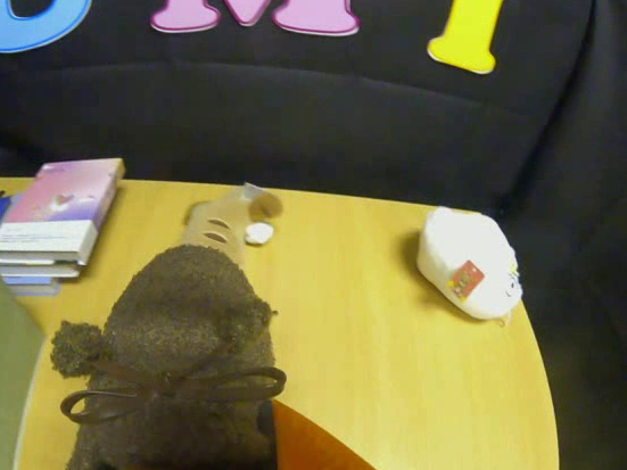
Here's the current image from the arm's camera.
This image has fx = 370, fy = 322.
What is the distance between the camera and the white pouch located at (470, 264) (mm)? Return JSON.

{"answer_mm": 460}

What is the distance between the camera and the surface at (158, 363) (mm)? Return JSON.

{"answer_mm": 124}

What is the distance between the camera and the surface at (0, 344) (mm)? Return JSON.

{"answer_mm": 277}

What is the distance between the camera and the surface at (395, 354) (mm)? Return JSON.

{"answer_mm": 454}

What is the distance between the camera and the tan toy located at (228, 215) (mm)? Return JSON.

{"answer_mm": 530}

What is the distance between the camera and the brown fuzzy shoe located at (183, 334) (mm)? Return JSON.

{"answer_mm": 136}

